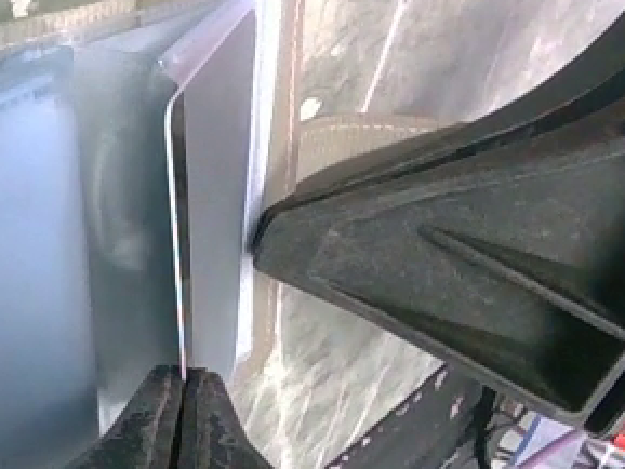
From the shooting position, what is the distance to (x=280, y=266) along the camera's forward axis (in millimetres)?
185

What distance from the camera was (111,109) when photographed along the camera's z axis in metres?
0.12

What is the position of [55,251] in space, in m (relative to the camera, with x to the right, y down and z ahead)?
(-0.037, 0.002, 0.118)

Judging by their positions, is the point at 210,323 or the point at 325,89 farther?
the point at 325,89

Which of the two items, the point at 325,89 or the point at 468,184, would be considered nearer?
the point at 468,184

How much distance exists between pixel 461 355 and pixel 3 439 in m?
0.11

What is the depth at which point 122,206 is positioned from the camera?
12.7cm

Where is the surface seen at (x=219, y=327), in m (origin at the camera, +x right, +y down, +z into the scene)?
(-0.019, 0.019, 0.170)

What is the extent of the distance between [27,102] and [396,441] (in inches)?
10.45

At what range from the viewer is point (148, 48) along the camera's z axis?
0.431ft

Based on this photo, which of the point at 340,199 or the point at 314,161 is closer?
the point at 340,199

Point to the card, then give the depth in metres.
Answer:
[230, 150], 0.155 metres

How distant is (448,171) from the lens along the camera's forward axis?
0.592ft

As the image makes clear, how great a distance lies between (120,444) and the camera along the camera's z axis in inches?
4.05

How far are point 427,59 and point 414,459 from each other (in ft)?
0.63

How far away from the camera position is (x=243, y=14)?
0.16m

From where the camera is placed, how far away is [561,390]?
19.4cm

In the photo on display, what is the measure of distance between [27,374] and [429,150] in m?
0.11
